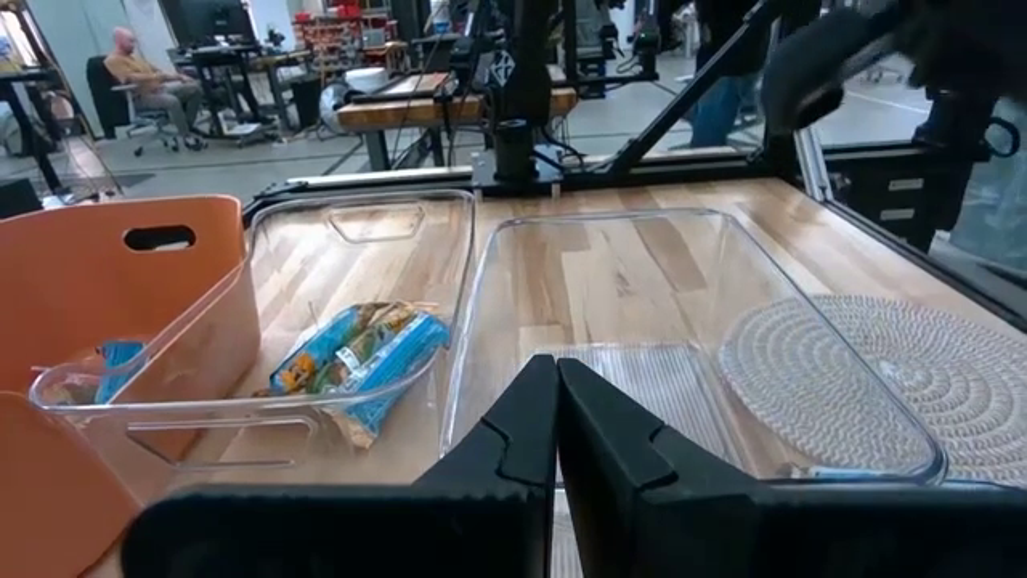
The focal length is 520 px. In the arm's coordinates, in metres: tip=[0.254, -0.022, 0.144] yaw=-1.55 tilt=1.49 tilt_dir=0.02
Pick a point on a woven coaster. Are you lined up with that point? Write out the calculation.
Woven coaster: at (950, 363)
Spot straight below the gripper: below the image
Gap right in the image ≈ 0.270 m
Gap up in the image ≈ 0.202 m
Image right, in the arm's axes = (cos(yaw), sin(yaw)) = (cos(-1.55), sin(-1.55)) = (0.021, -1.000)
Image up, in the arm's axes = (-sin(yaw), cos(yaw)) = (1.000, 0.021)
Move = gap right · image right + gap up · image up = 0.270 · (0.021, -1.000) + 0.202 · (1.000, 0.021) = (0.208, -0.266) m
Target = tip + move = (0.254, -0.022) + (0.208, -0.266) = (0.462, -0.288) m
Length of the move = √(0.208² + (-0.266)²) = 0.338 m
Lined up (within 0.02 m)? 0.338 ≥ 0.02, so no
